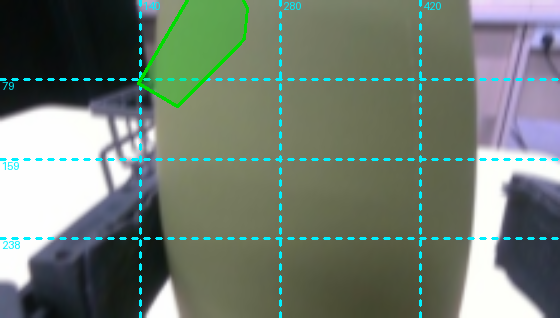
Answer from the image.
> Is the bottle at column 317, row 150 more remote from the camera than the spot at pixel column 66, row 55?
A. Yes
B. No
B.
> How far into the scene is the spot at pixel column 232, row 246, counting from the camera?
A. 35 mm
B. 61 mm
B.
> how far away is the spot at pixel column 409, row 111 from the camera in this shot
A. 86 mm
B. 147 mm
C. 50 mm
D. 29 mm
C.
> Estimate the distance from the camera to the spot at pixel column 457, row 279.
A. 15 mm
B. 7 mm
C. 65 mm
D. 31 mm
C.
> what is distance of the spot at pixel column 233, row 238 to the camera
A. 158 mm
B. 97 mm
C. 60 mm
C.
